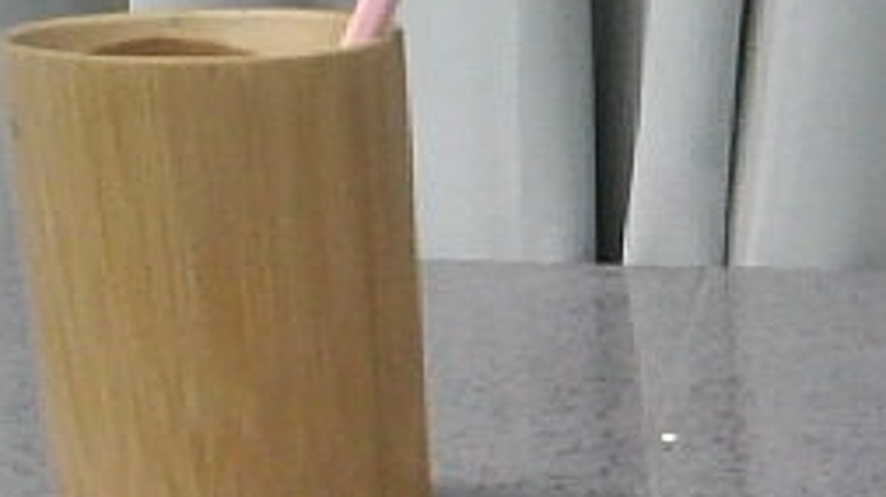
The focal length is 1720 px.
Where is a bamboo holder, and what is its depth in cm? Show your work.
Position in the image: (218, 341)
Endpoints: (39, 361), (416, 334)
Size in the image = sqrt((416 - 39)^2 + (361 - 334)^2) = 378 px
True size ≈ 7.3 cm
Depth = focal length * true size / size in the image = 1720 * 7.3 / 378 = 33.2 cm
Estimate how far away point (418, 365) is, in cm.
35.6
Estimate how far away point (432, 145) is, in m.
0.697
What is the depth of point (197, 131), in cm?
31.0
